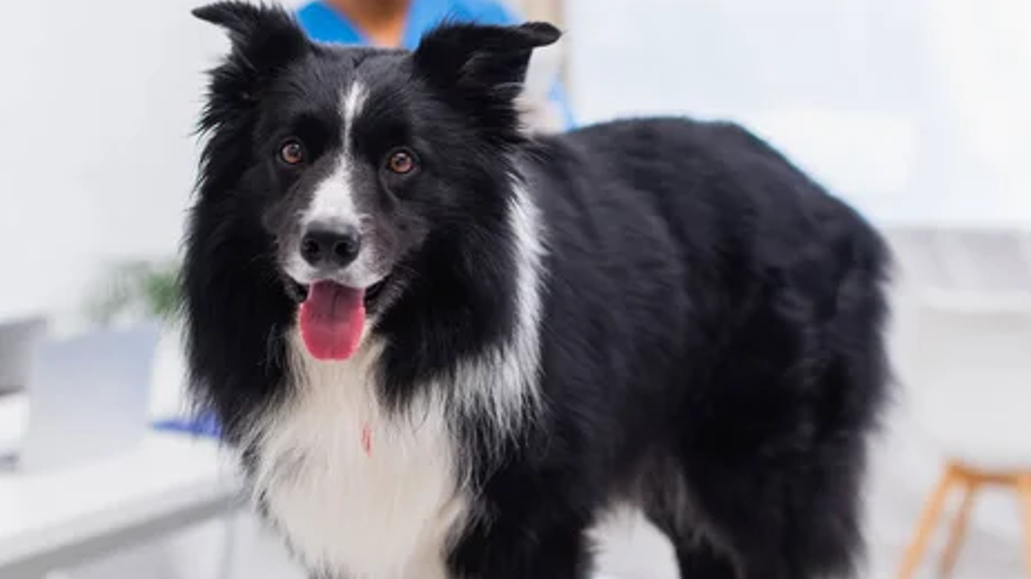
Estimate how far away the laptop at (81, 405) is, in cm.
265.6
